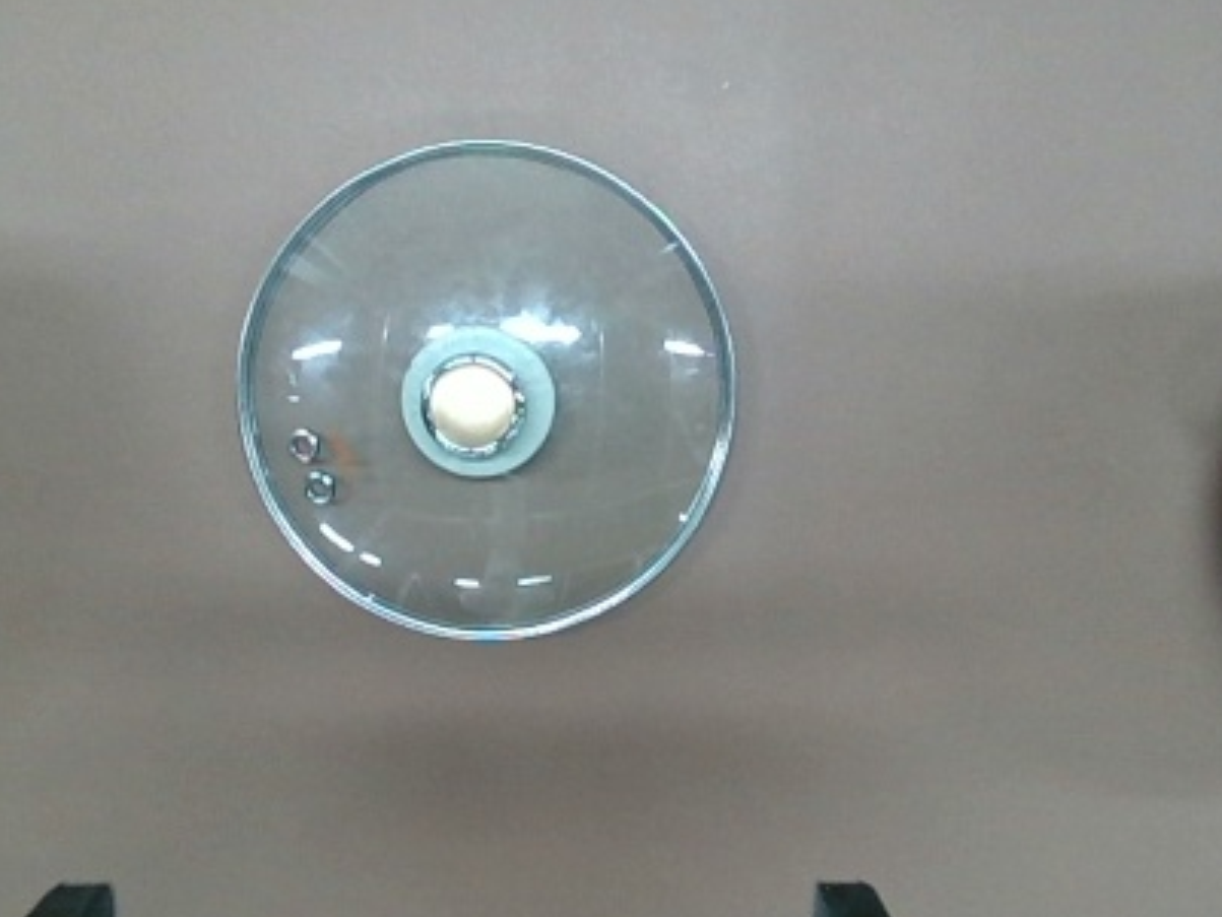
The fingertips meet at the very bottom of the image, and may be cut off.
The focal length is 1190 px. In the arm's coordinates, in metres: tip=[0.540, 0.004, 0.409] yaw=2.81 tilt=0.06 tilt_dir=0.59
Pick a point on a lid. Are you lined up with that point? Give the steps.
Lid: pixel (489, 431)
Going straight down, the gripper lands at: (555, 474)
Offset right in the picture ≈ -0.027 m
Offset up in the picture ≈ 0.028 m
Picture right, in the arm's axes = (cos(yaw), sin(yaw)) = (cos(2.81), sin(2.81)) = (-0.946, 0.326)
Picture up, in the arm's axes = (-sin(yaw), cos(yaw)) = (-0.326, -0.946)
Move = offset right × picture right + offset up × picture up = -0.027 × (-0.946, 0.326) + 0.028 × (-0.326, -0.946) = (0.016, -0.035) m
Goal = tip + move = (0.540, 0.004) + (0.016, -0.035) = (0.556, -0.031) m
Distance to move = √(0.016² + (-0.035)²) = 0.038 m
Lined up (within 0.02 m)? 0.038 ≥ 0.02, so no
